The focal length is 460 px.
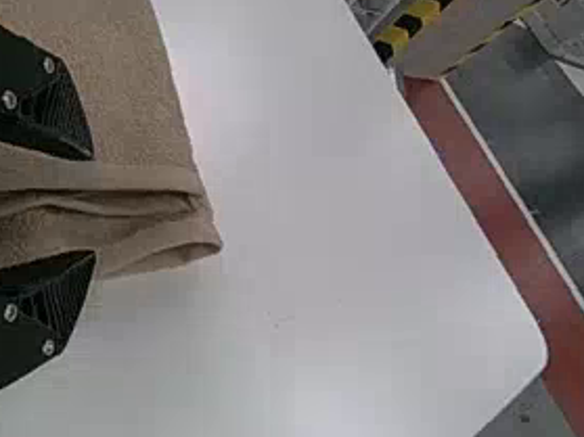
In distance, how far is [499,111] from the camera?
3.593 meters

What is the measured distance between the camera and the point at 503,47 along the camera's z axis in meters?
4.736

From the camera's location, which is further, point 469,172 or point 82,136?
point 469,172

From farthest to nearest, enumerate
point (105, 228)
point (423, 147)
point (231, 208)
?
point (423, 147), point (231, 208), point (105, 228)

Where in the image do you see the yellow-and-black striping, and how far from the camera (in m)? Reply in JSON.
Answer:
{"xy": [434, 1], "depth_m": 2.164}

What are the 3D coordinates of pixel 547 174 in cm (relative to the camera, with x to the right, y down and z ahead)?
(187.4, -32.9, 350.7)

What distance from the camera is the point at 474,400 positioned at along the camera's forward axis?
1.211ft

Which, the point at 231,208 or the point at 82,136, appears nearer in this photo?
the point at 82,136

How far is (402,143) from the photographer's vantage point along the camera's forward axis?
501 mm

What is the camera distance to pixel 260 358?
10.50 inches

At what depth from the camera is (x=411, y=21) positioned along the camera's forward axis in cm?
226.2

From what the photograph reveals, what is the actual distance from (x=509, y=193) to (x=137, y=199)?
3.017m

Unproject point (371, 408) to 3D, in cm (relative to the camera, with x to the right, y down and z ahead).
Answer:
(5.0, 12.3, 30.2)

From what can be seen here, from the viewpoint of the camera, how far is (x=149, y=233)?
23.1cm

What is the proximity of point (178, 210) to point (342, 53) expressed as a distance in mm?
353

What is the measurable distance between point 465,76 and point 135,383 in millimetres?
3816

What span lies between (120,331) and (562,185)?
13.078 ft

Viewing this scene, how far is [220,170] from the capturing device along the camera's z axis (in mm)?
317
